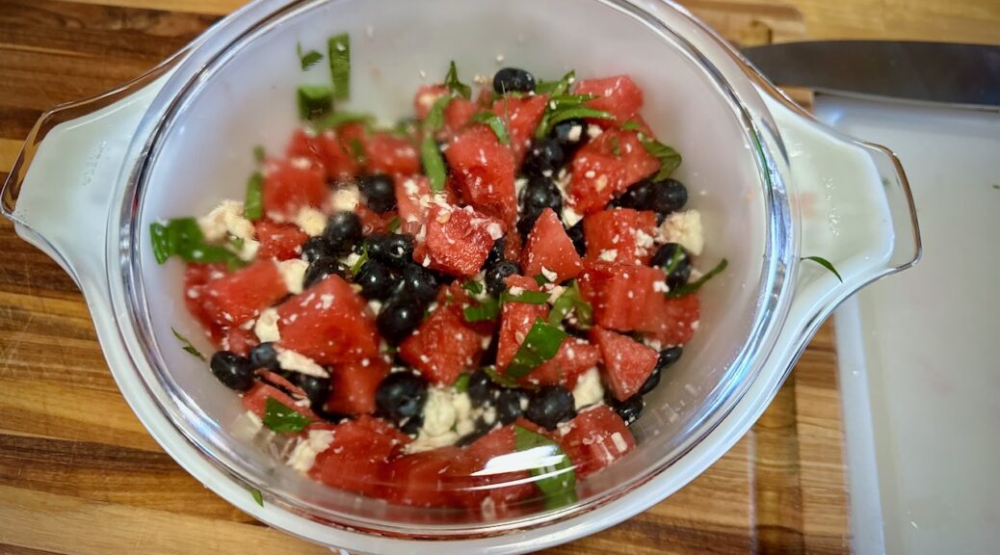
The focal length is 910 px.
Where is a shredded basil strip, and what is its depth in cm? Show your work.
Pixel: (187, 243)
Edge pixels: (149, 231), (242, 261)
Size in the image = √((242 - 149)² + (261 - 231)²) = 98 px
True size ≈ 3.3 cm
Distance from the camera = focal length · true size / size in the image = 910 · 3.3 / 98 = 30.6 cm
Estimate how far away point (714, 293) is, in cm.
31.3
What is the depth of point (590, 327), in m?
0.303
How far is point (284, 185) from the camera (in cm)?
31.7
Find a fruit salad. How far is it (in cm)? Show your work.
Pixel: (451, 287)
Edge pixels: (179, 335), (703, 243)
Size in the image = √((703 - 179)² + (335 - 243)²) = 532 px
True size ≈ 17.7 cm
Distance from the camera = focal length · true size / size in the image = 910 · 17.7 / 532 = 30.3 cm
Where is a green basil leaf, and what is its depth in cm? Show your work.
Pixel: (551, 474)
Edge pixels: (520, 426), (569, 504)
Size in the image = √((569 - 520)² + (504 - 426)²) = 92 px
True size ≈ 2.9 cm
Distance from the camera = focal length · true size / size in the image = 910 · 2.9 / 92 = 28.7 cm
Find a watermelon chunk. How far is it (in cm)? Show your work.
Pixel: (328, 324)
Edge pixels: (278, 309), (377, 337)
Size in the image = √((377 - 278)² + (337 - 309)²) = 103 px
True size ≈ 3.3 cm
Distance from the camera = focal length · true size / size in the image = 910 · 3.3 / 103 = 29.2 cm
